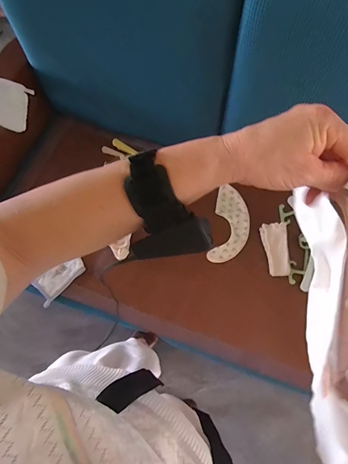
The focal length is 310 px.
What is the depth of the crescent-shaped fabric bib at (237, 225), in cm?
79.8
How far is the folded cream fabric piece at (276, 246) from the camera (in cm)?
76.9
